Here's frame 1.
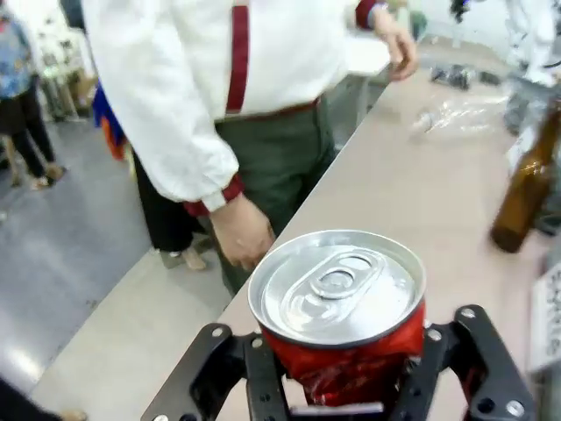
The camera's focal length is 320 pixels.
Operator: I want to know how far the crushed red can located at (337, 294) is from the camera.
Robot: roughly 0.108 metres
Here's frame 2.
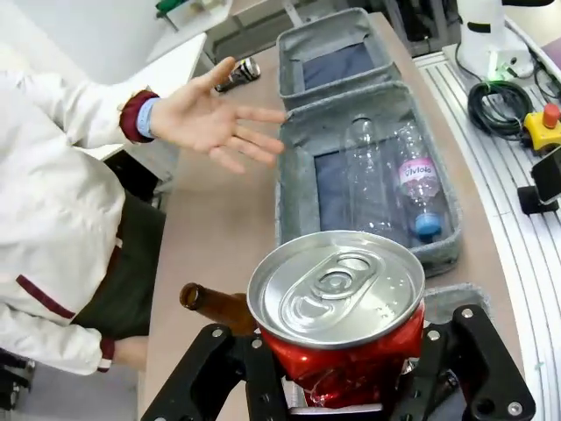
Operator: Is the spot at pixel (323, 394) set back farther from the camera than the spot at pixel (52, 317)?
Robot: no
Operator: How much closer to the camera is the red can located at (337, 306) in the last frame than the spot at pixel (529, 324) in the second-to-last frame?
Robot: 0.138 metres
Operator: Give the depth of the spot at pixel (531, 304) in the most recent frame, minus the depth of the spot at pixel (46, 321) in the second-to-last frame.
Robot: -0.862 metres
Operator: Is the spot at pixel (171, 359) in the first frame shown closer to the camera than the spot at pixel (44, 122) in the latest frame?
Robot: no
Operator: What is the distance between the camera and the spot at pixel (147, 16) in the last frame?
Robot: roughly 1.993 metres
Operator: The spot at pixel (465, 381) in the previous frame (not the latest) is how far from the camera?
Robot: roughly 0.095 metres
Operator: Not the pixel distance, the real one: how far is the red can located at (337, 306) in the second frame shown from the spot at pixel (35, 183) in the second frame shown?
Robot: roughly 0.555 metres
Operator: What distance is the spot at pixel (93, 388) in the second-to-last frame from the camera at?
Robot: roughly 1.010 metres
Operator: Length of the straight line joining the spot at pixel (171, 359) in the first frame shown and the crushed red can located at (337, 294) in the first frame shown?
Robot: roughly 1.248 metres
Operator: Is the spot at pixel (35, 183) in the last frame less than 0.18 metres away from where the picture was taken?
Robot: no
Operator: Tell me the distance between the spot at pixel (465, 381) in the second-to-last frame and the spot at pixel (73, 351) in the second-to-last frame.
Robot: roughly 1.567 metres
